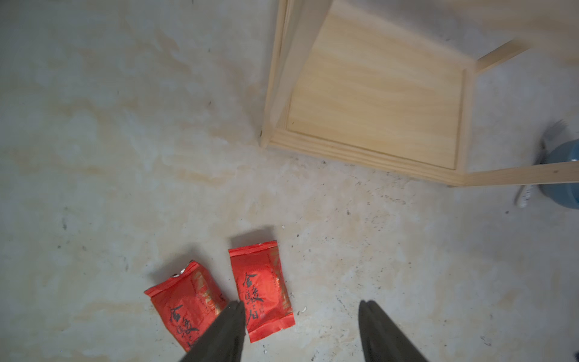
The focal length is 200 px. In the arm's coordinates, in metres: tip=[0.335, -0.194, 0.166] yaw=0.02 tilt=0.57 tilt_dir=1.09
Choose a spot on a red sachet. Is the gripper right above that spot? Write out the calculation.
Red sachet: pixel (256, 264)
Spot straight below the gripper: (260, 242)
Offset right in the picture ≈ -0.004 m
Offset up in the picture ≈ -0.022 m
Picture right, in the arm's axes = (cos(yaw), sin(yaw)) = (cos(0.02), sin(0.02)) = (1.000, 0.020)
Picture up, in the arm's axes = (-sin(yaw), cos(yaw)) = (-0.020, 1.000)
Move = offset right × picture right + offset up × picture up = -0.004 × (1.000, 0.020) + (-0.022) × (-0.020, 1.000) = (-0.004, -0.022) m
Goal = tip + move = (0.335, -0.194) + (-0.004, -0.022) = (0.331, -0.216) m
Distance to move = √((-0.004)² + (-0.022)²) = 0.022 m
Lined up (within 0.02 m)? 0.022 ≥ 0.02, so no
